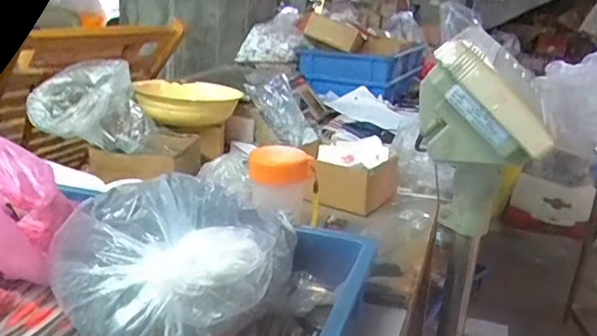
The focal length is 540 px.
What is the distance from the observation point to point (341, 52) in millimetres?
1543

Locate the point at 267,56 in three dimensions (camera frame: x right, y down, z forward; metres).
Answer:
(-0.090, -0.324, 1.580)

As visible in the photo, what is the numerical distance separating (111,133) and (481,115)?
1.811ft

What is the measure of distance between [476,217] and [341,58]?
931mm

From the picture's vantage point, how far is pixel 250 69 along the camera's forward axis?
5.261 ft

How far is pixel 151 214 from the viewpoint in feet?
1.438

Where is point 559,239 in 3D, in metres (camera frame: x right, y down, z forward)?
(1.014, 0.278, 2.098)

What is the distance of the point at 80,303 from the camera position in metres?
0.393

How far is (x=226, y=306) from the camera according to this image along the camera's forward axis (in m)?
0.390

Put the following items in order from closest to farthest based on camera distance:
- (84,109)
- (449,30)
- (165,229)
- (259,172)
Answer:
1. (165,229)
2. (259,172)
3. (84,109)
4. (449,30)

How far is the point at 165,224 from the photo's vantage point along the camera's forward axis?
0.432 metres

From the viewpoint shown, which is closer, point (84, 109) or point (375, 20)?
point (84, 109)

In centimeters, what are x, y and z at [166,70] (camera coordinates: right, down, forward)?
(-35.6, -26.3, 145.6)

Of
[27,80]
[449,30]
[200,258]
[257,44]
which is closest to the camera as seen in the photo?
[200,258]

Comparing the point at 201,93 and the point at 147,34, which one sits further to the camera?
the point at 147,34

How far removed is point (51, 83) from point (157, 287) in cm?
56.0

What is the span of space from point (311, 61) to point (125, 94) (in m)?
0.850

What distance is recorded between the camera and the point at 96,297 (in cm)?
38.8

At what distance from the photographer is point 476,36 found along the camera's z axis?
2.492 feet

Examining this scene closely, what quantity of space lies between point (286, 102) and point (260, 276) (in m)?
0.740

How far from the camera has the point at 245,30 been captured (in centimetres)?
154.4

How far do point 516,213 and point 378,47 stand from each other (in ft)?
2.892

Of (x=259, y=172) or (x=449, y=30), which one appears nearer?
(x=259, y=172)
